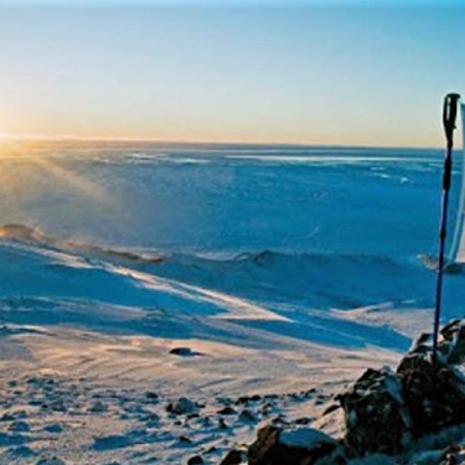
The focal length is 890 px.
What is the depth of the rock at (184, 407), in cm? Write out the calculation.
Edge pixels: (165, 409), (198, 403)
Actual span ≈ 38.5 cm
Span in pixels = √((198 − 165)² + (409 − 403)²) = 34 px
Distance = focal length × actual span ÷ span in pixels = 890 × 38.5 ÷ 34 = 1007.8 cm
